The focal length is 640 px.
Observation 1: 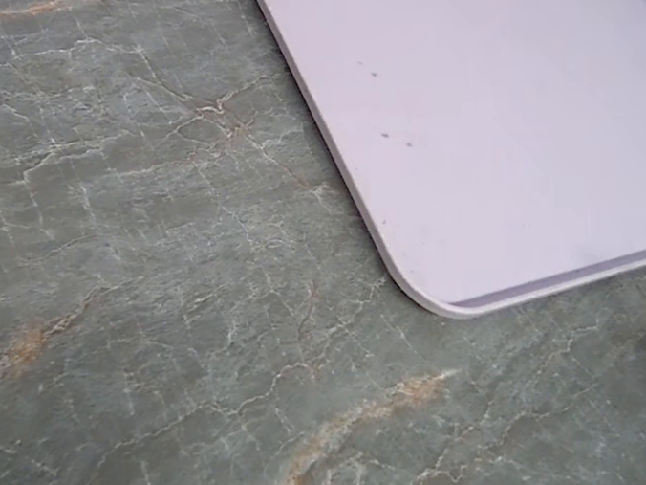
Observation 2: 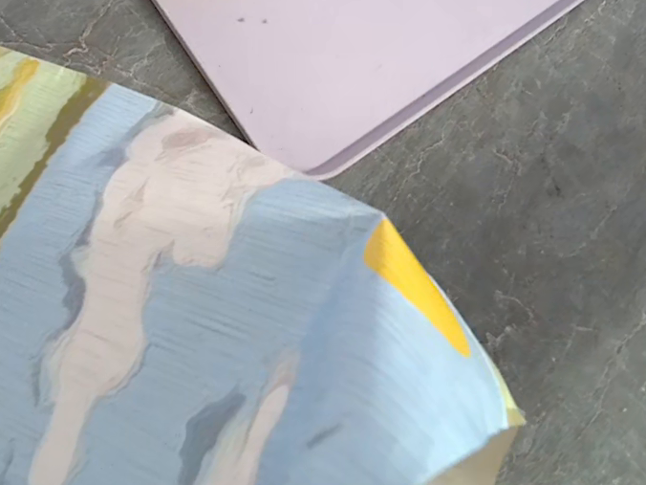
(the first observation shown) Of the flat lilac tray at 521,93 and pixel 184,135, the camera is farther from the flat lilac tray at 521,93.
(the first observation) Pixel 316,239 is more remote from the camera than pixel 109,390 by 73 mm.
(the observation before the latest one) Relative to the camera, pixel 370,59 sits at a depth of 395 mm.
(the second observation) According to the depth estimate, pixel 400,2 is 426 mm from the camera.
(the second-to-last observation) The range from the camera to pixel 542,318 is 345 mm.
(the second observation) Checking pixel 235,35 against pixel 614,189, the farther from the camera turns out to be pixel 614,189.
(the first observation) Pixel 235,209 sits 306 mm from the camera.
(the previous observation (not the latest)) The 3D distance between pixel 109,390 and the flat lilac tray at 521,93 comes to 321 mm.
